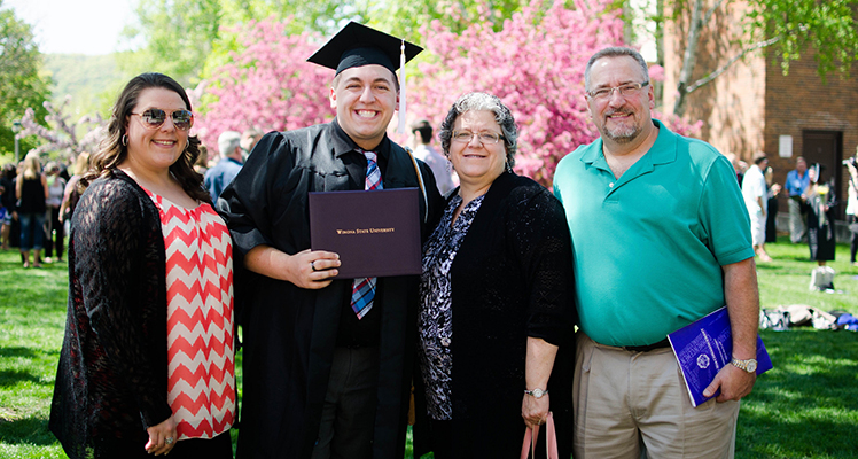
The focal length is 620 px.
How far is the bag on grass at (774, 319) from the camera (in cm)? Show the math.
Edge pixels: (759, 319), (789, 319)
Real size ≈ 34.1 cm
Apparent size = 789 - 759 = 30 px
Distance from the camera = focal length × real size / apparent size = 620 × 34.1 / 30 = 704.7 cm
